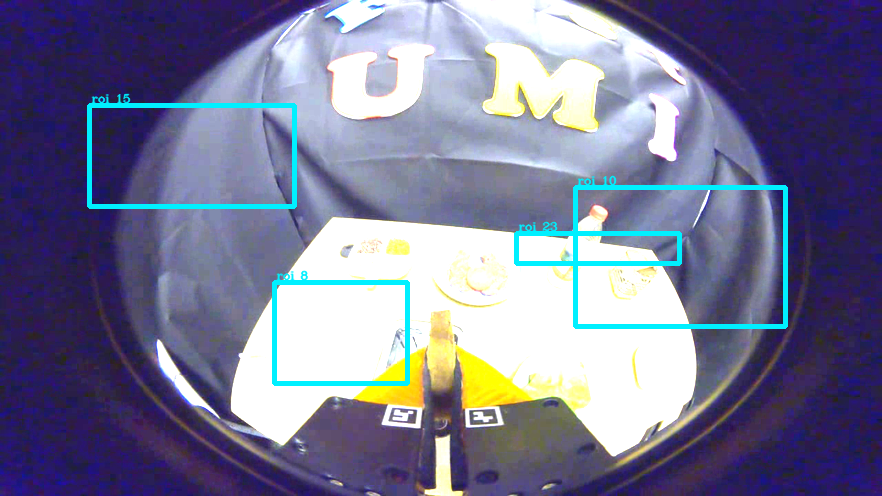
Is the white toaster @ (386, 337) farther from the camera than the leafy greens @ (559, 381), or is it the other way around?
leafy greens
